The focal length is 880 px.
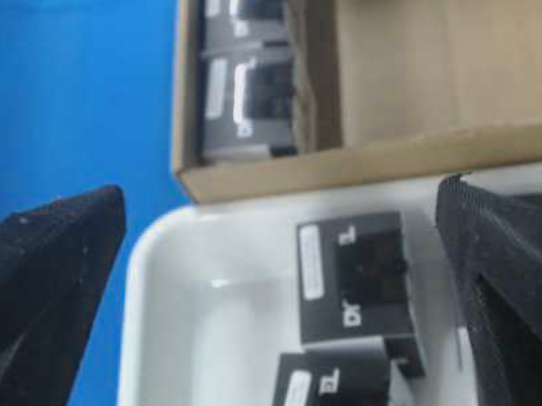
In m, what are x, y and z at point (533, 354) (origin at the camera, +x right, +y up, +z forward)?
(0.037, -0.021, 0.125)

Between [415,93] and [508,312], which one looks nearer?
[508,312]

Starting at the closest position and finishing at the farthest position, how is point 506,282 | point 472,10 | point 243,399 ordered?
point 506,282 → point 243,399 → point 472,10

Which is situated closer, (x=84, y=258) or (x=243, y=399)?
(x=84, y=258)

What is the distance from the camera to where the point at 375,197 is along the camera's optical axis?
40.0 cm

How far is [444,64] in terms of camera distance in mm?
481

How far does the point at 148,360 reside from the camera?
0.401 m

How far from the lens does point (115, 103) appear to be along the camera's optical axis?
0.523 metres

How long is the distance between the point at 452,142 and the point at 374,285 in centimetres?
7.3

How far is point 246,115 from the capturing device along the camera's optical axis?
42.5 centimetres

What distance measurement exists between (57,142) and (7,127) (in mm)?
39

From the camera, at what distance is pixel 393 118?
0.473 meters

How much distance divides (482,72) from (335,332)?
18.8 cm

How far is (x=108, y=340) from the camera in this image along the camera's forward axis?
1.474 ft

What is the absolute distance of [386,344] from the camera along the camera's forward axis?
0.362m

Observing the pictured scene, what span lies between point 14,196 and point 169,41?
0.133m

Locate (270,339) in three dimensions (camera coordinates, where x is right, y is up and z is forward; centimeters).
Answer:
(0.0, -6.6, 42.6)

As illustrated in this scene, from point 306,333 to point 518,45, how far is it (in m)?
0.215

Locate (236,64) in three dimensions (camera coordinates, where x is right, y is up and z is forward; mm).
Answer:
(-17, 70, 443)

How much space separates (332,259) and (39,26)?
297 mm

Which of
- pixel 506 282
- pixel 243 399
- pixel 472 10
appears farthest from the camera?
pixel 472 10

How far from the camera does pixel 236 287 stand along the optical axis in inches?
17.44

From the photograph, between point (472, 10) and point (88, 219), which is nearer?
point (88, 219)
